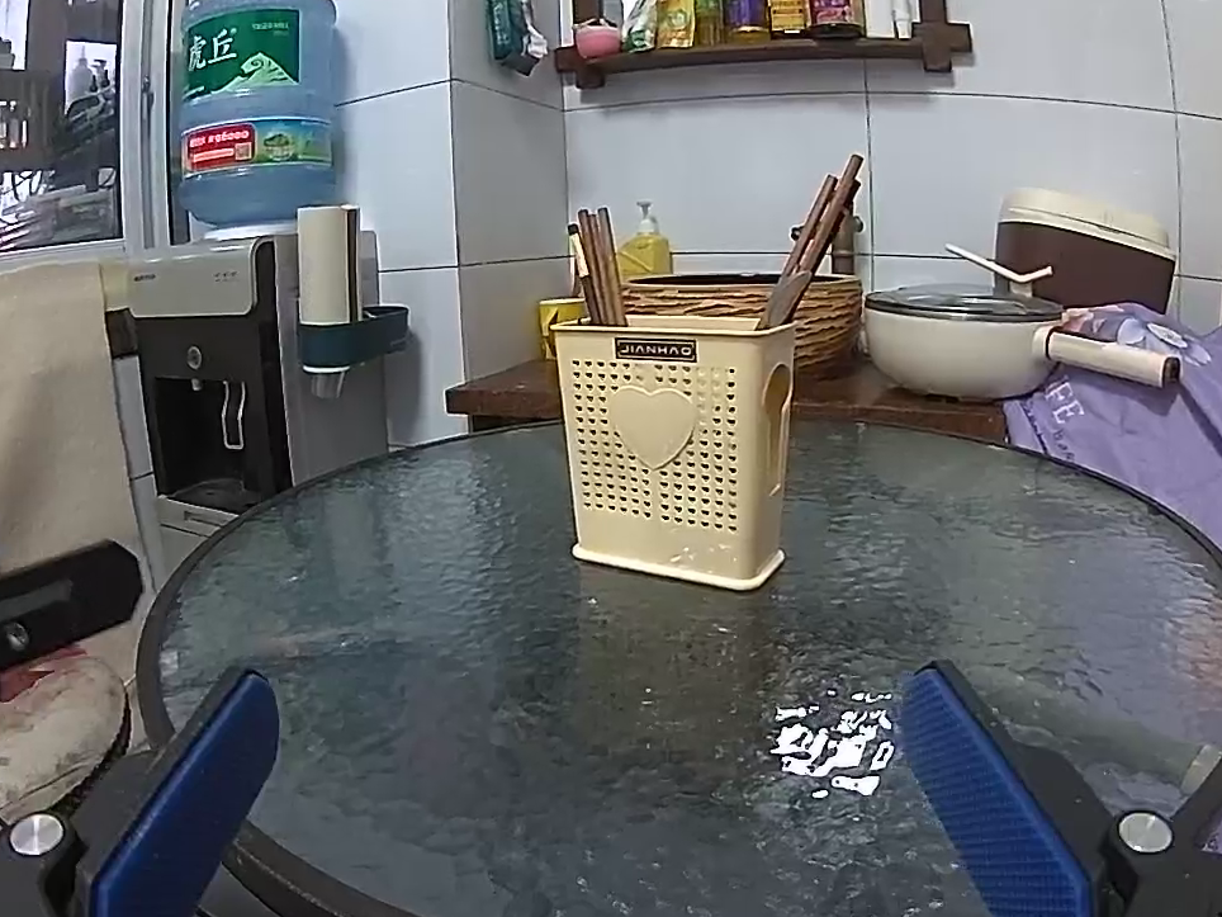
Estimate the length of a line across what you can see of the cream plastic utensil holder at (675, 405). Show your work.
True span ≈ 16.1 cm
Opposite edges: (661, 575), (675, 317)
Span in the image = √((675 − 661)² + (575 − 317)²) = 258 px
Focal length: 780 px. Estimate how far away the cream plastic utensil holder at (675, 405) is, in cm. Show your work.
Depth = focal length × true span / span in the image = 780 × 16.1 / 258 = 48.7 cm
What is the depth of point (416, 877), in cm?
24.3
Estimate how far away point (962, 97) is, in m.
1.167
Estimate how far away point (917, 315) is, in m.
0.910
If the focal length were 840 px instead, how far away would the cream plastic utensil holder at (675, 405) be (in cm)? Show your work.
Depth = focal length × true span / span in the image = 840 × 16.1 / 258 = 52.4 cm
